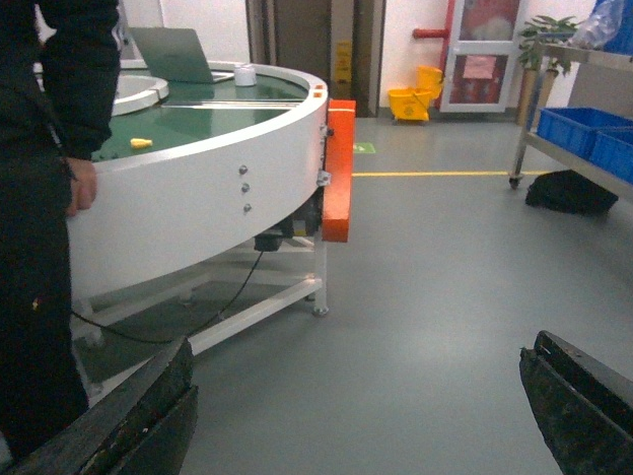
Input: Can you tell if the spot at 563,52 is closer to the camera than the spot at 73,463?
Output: No.
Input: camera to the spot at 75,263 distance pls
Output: That's 0.73 m.
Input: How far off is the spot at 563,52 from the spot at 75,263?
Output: About 2.56 m apart.
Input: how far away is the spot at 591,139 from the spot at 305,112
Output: Just about 1.76 m.
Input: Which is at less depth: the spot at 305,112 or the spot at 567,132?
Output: The spot at 305,112 is the nearer one.
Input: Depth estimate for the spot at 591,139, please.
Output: 2.07 m or so.
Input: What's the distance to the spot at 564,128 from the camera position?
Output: Roughly 2.26 m.
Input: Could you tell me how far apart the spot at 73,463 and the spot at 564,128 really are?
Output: Somewhere around 2.70 m.
